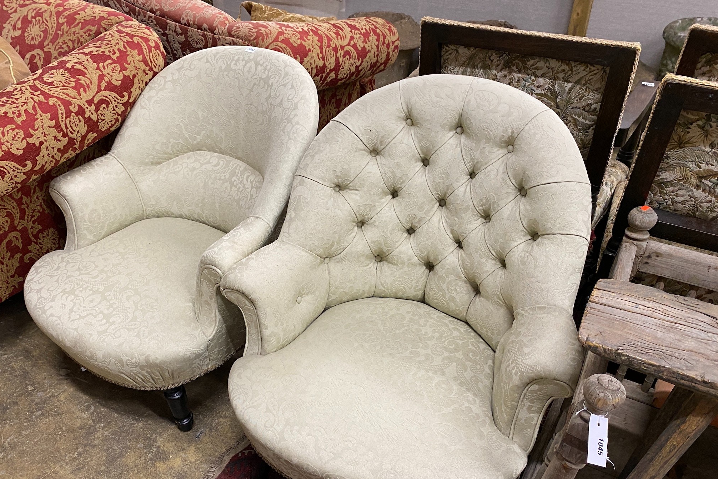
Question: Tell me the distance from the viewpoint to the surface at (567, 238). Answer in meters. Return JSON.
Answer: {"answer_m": 1.35}

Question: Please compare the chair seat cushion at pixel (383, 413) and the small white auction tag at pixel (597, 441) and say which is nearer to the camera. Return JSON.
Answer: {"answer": "small white auction tag"}

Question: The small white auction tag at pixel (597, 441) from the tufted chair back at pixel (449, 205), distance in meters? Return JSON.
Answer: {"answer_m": 0.64}

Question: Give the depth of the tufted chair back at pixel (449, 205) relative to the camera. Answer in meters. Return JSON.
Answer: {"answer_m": 1.54}

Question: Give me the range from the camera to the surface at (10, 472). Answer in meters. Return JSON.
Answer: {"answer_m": 1.74}

